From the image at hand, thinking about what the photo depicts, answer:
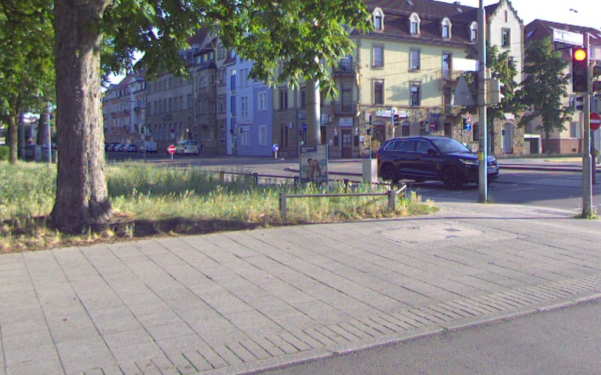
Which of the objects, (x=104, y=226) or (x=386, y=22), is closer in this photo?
(x=104, y=226)

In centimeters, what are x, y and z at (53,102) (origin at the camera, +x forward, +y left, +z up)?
(781, 322, 109)

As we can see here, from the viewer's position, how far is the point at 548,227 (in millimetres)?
8585

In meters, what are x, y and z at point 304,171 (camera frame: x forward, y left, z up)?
(13.94, -0.11, 0.38)

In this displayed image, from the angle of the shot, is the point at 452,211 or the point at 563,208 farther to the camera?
the point at 563,208

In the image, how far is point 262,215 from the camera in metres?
8.79

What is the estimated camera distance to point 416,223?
28.5ft

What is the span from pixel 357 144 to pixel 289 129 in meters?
9.90

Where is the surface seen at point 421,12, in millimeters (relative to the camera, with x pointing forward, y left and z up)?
(59546, -12885, 17885)

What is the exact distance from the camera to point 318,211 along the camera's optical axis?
9288 mm

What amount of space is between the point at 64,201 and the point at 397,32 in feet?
171

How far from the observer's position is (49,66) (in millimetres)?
7837

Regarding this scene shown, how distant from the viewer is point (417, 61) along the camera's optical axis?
5796cm

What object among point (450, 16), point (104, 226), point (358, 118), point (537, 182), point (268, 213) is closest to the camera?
point (104, 226)

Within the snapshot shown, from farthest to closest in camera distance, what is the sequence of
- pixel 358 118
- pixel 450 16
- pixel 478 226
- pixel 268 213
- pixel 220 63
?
pixel 220 63 → pixel 450 16 → pixel 358 118 → pixel 268 213 → pixel 478 226

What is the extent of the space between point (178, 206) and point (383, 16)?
51432mm

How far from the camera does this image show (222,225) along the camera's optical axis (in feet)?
27.5

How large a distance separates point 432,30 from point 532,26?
21738 millimetres

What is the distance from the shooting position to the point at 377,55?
55.9m

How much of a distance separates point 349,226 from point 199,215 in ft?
7.16

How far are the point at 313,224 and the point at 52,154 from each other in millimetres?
3635

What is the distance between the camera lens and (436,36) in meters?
58.8

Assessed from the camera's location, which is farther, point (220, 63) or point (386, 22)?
point (220, 63)
